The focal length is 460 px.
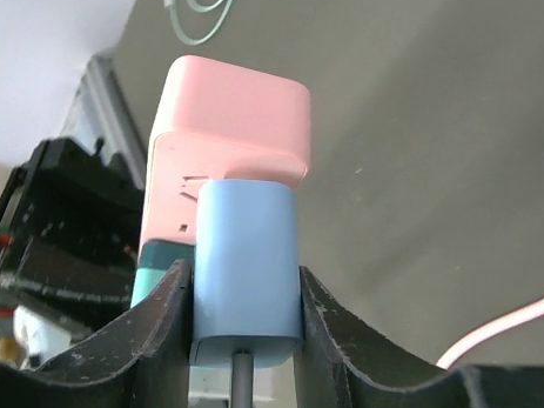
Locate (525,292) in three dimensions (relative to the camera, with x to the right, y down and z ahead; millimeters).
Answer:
(142, 49, 258)

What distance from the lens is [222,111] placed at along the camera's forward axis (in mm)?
132

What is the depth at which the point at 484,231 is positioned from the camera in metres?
0.28

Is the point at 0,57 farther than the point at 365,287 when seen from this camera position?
Yes

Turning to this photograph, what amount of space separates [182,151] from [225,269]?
0.131 ft

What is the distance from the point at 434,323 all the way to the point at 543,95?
150mm

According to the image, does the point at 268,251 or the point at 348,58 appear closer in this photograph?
the point at 268,251

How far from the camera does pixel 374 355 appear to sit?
0.08m

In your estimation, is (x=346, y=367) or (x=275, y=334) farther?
(x=275, y=334)

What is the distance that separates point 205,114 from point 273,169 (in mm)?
25

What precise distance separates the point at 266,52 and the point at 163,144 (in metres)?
0.32

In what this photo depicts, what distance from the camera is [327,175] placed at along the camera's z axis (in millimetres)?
369

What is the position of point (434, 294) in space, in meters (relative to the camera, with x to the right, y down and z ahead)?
(0.105, 0.059, 0.299)

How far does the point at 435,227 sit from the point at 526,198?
0.190 ft

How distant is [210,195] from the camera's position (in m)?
0.13

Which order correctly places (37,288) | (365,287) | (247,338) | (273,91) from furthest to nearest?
(365,287) → (37,288) → (273,91) → (247,338)

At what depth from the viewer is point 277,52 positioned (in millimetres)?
416

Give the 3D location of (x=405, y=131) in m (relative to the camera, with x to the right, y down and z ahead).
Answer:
(0.092, -0.050, 0.318)

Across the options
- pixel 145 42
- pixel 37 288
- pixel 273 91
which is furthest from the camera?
pixel 145 42

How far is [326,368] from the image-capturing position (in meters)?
0.09

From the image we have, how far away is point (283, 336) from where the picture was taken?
4.26 inches

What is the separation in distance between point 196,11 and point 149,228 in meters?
0.42

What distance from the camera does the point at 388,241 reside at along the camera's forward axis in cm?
32.6
